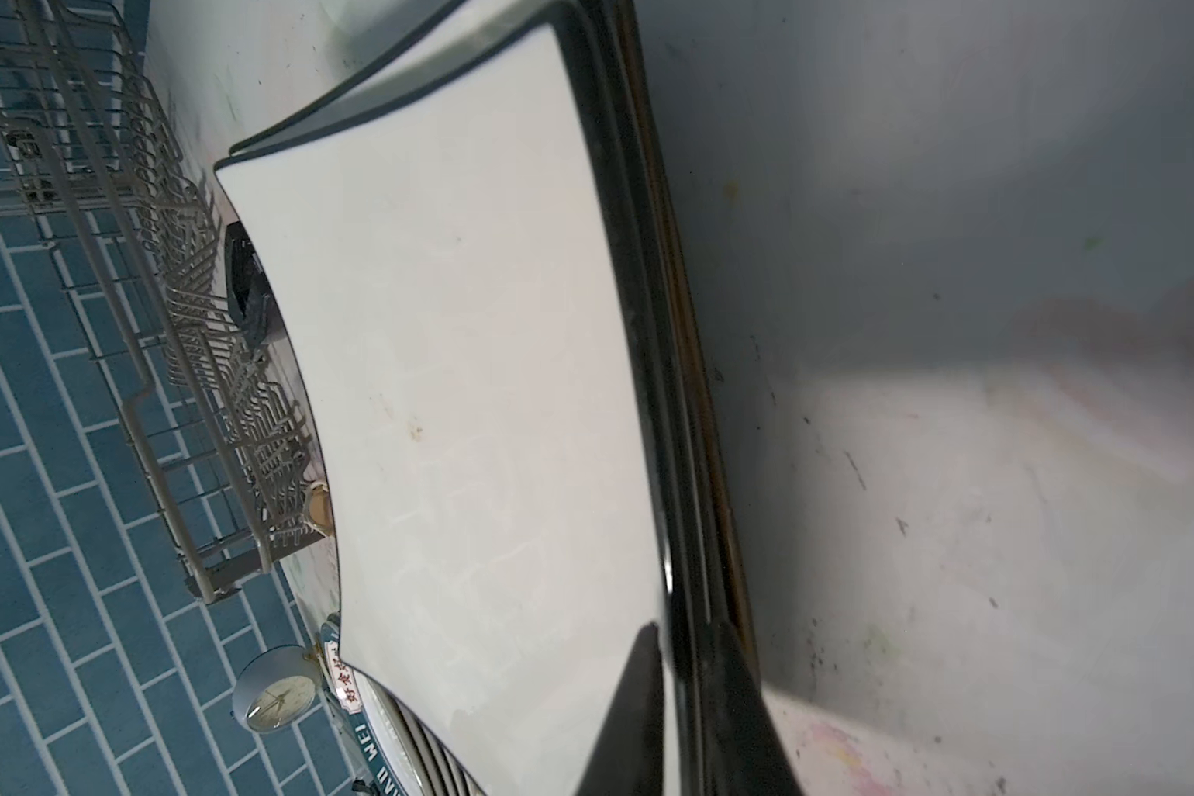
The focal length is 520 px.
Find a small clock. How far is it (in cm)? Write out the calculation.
Pixel: (274, 693)
Opposite edges: (257, 657), (296, 719)
Size in the image = √((296 − 257)² + (719 − 657)²) = 73 px
True size ≈ 9.1 cm
Depth = focal length × true size / size in the image = 520 × 9.1 / 73 = 64.8 cm
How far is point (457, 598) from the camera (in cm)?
16.4
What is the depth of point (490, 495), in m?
0.13
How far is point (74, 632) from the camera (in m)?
0.63
